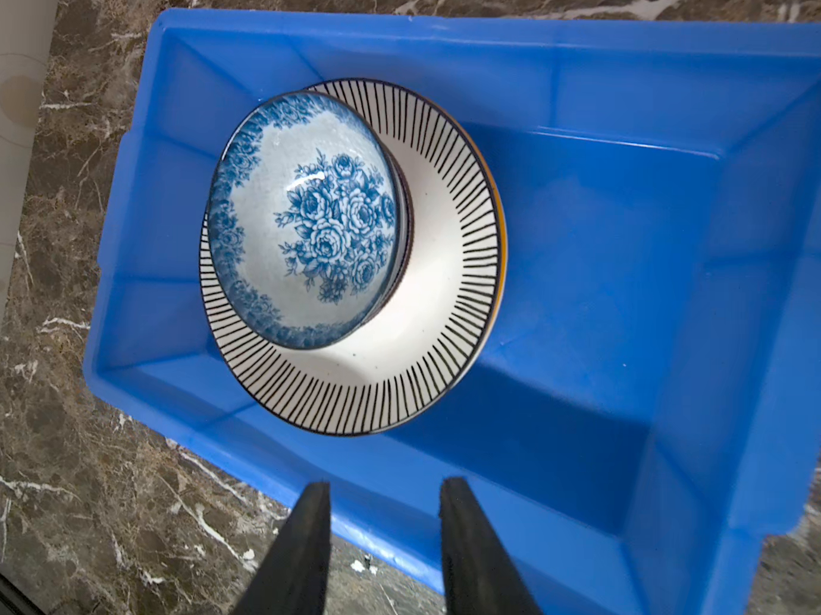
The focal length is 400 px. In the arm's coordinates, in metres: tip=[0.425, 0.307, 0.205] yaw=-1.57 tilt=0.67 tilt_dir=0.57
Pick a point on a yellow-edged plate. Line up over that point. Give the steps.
Yellow-edged plate: at (493, 212)
Going straight down, the gripper lands at: (491, 376)
Offset right in the picture ≈ 0.012 m
Offset up in the picture ≈ 0.089 m
Picture right, in the arm's axes = (cos(yaw), sin(yaw)) = (cos(-1.57), sin(-1.57)) = (0.001, -1.000)
Picture up, in the arm's axes = (-sin(yaw), cos(yaw)) = (1.000, 0.001)
Move = offset right × picture right + offset up × picture up = 0.012 × (0.001, -1.000) + 0.089 × (1.000, 0.001) = (0.089, -0.012) m
Goal = tip + move = (0.425, 0.307) + (0.089, -0.012) = (0.514, 0.295) m
Length of the move = √(0.089² + (-0.012)²) = 0.090 m
Lined up to begin with (within 0.02 m)? 0.090 ≥ 0.02, so no
